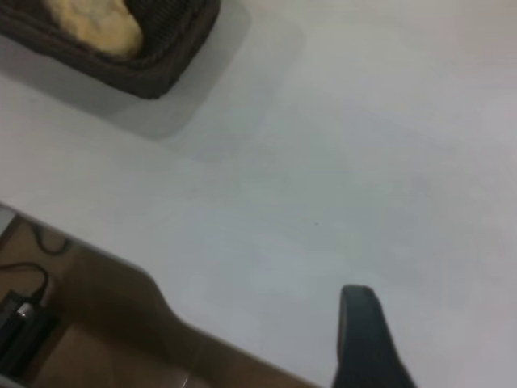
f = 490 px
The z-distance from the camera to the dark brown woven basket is 15.9 in.
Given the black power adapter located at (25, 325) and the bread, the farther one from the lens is the black power adapter.
